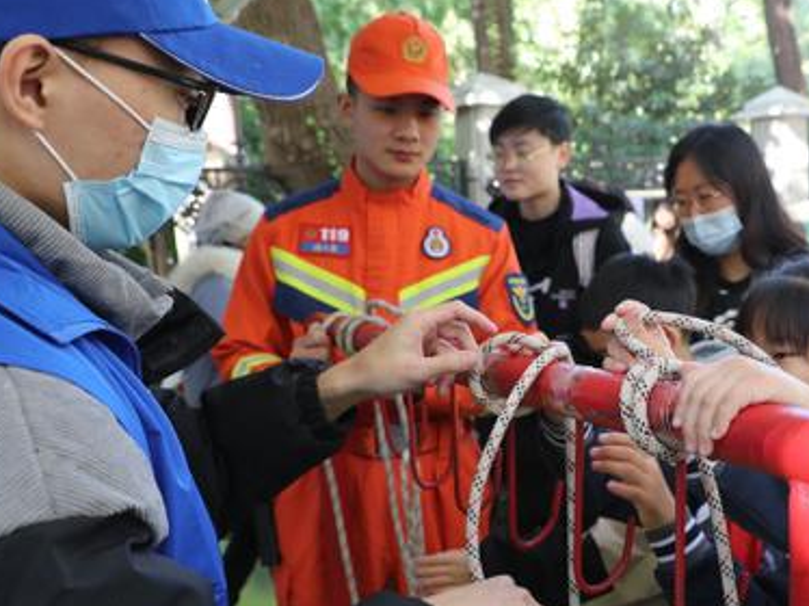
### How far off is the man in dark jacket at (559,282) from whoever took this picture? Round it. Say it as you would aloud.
Three hundred seventy-four centimetres.

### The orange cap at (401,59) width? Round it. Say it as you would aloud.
Nineteen centimetres.

